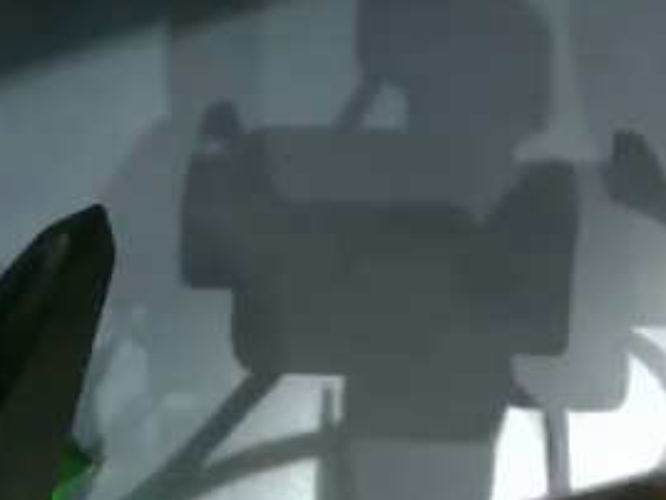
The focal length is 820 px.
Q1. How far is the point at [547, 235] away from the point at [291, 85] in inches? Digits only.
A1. 2.8

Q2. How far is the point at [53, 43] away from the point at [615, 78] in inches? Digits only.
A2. 5.3

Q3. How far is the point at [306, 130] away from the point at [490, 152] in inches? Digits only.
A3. 1.7

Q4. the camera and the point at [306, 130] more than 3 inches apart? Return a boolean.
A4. true

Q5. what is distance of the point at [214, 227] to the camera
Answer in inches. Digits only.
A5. 7.9

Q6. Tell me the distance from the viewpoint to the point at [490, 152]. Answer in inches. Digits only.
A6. 7.6

